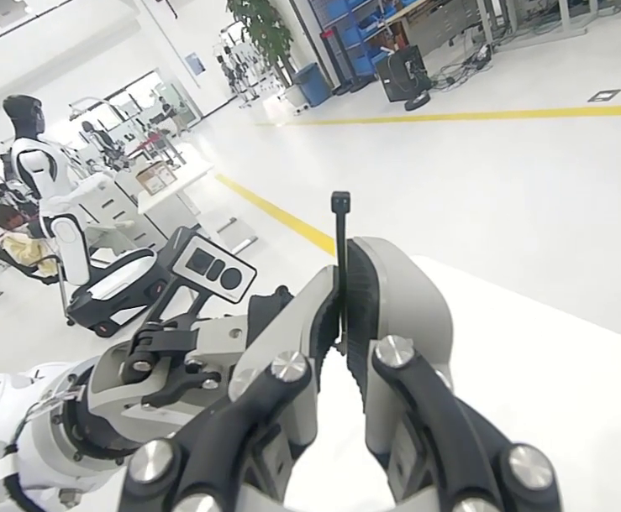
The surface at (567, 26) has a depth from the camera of 2.83 meters.
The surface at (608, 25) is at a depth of 2.61 meters.
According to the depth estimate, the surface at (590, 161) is 1.62 meters from the camera.
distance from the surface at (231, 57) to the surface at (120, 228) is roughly 4.54 meters
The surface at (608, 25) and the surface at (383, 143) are 1.82 meters apart.
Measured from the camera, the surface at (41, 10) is 6.46 meters away.
